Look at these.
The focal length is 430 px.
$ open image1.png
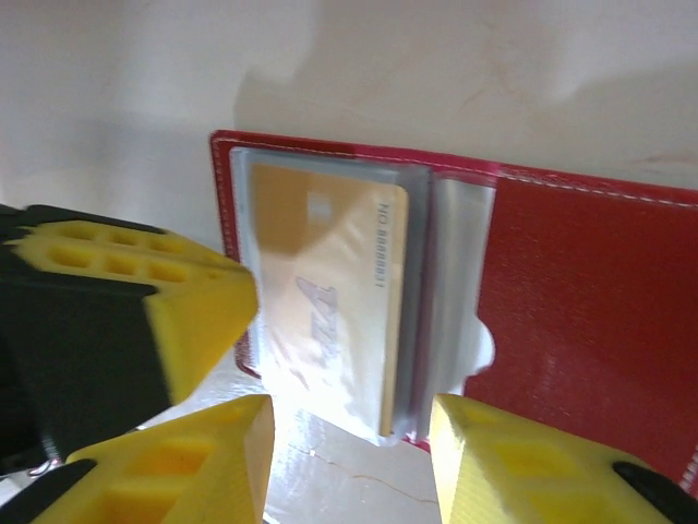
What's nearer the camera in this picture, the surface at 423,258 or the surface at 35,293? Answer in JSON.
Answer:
{"result": "surface at 35,293"}
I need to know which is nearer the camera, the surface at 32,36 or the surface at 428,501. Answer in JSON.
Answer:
{"result": "surface at 428,501"}
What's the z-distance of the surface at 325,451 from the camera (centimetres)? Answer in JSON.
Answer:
{"result_cm": 18.8}
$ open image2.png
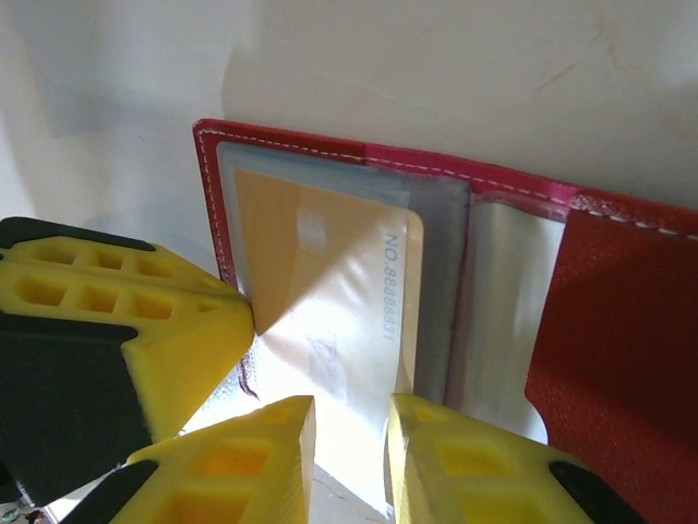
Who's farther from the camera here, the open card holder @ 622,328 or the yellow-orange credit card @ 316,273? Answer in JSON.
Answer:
{"result": "yellow-orange credit card"}
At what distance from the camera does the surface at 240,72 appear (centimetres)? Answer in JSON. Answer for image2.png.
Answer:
{"result_cm": 11.0}
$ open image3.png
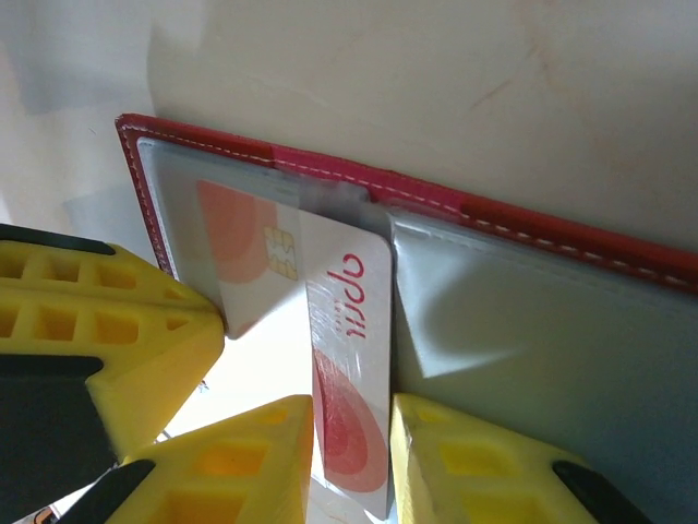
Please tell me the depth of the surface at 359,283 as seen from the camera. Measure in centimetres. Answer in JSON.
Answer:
{"result_cm": 7.9}
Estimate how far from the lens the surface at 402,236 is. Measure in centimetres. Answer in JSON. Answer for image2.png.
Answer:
{"result_cm": 8.0}
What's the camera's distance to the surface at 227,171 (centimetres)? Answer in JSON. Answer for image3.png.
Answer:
{"result_cm": 9.1}
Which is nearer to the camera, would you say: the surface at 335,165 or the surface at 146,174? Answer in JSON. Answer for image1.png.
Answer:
{"result": "surface at 335,165"}
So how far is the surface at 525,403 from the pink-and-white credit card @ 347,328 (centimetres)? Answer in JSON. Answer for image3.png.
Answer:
{"result_cm": 3.5}
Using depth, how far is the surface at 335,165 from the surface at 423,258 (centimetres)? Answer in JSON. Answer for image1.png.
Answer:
{"result_cm": 3.6}
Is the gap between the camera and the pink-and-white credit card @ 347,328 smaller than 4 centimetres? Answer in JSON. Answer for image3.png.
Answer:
{"result": false}
